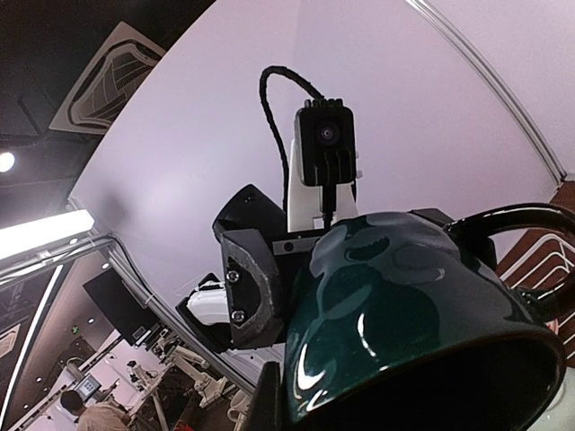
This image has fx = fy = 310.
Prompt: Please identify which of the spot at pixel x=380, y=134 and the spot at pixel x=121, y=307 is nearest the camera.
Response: The closer one is the spot at pixel x=380, y=134.

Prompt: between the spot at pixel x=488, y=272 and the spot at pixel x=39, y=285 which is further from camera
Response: The spot at pixel x=39, y=285 is further.

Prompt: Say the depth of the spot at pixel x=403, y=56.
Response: 23.8 inches, roughly.

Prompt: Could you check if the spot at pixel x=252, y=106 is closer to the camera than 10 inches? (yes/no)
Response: no

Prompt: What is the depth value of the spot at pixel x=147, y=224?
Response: The depth is 28.5 inches.

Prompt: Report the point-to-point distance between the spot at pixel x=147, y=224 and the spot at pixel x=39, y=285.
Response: My estimate is 142.9 inches.

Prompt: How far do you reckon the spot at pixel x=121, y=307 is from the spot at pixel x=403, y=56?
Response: Somewhere around 38.7 inches.

